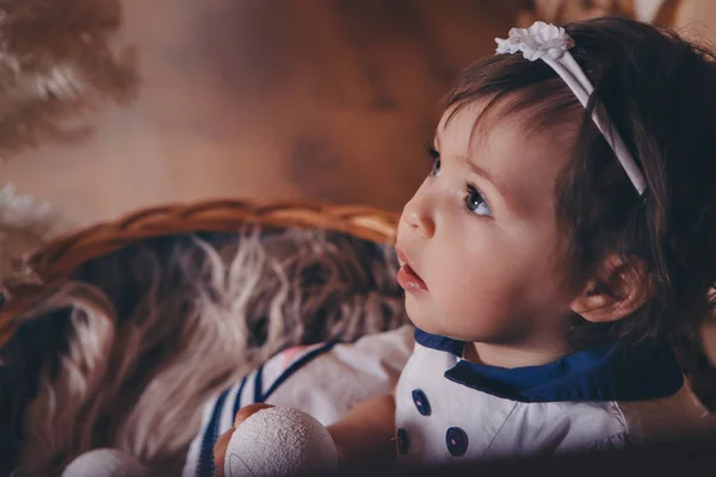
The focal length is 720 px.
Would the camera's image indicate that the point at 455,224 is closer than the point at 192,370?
Yes

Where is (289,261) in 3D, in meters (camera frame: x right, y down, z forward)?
(-0.09, 0.03, 0.95)

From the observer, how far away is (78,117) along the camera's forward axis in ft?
2.91

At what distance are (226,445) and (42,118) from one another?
44 cm

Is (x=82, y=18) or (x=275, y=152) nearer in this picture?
(x=82, y=18)

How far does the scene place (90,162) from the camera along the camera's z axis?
1521 millimetres

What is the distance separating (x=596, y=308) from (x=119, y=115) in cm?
131

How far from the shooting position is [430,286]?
54cm

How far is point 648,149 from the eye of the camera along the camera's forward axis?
0.48m

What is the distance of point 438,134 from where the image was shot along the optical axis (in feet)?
1.83

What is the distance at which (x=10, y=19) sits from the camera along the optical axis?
0.72 metres

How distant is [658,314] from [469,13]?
1238mm

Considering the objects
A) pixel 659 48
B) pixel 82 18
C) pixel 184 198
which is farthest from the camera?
pixel 184 198

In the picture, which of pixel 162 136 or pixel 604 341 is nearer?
pixel 604 341

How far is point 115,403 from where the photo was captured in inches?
33.2

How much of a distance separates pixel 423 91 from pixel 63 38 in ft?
3.09

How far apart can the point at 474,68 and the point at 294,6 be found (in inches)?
49.1

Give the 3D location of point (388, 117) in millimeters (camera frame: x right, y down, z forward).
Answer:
(66, -263, 1563)

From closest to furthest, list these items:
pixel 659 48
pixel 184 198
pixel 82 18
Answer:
pixel 659 48, pixel 82 18, pixel 184 198

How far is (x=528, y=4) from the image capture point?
1.51 m

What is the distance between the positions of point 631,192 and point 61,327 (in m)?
0.67

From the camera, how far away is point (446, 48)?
5.28 ft

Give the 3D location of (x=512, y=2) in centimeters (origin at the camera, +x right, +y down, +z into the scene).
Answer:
(33, -51, 156)
